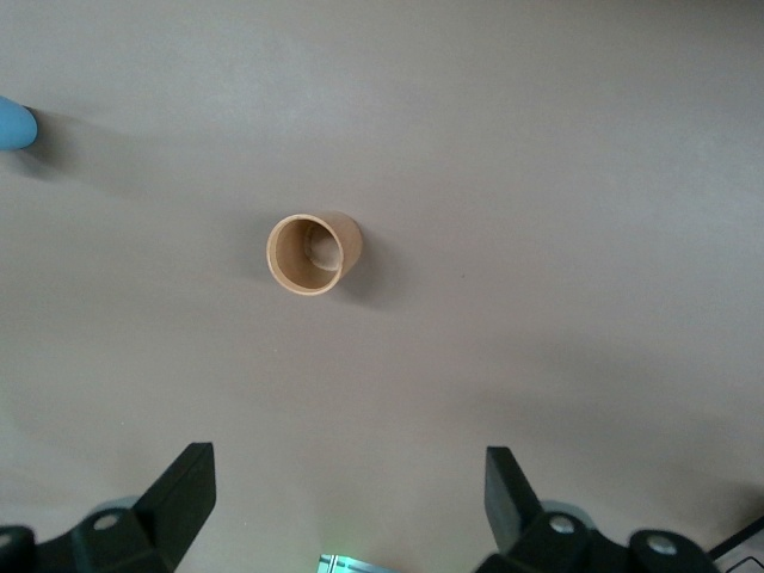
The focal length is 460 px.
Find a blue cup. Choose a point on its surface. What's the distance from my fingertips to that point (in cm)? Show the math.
Where the fingertips would meet: pixel (354, 456), depth ≈ 16.4 cm
Blue cup: pixel (19, 119), depth ≈ 56.3 cm
Ahead = object depth - fingertip depth = 56.3 - 16.4 = 39.9 cm
Right of the fingertips ≈ -43.8 cm
Down from the fingertips ≈ -26.7 cm
Straight-line distance = sqrt(ahead^2 + right^2 + down^2) = sqrt(39.9^2 + (-43.8)^2 + (-26.7)^2) = 65.0 cm
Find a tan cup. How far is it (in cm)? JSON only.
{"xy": [314, 250], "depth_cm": 57.5}
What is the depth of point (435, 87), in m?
0.539
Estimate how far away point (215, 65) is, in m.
0.557
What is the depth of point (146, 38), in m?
0.558
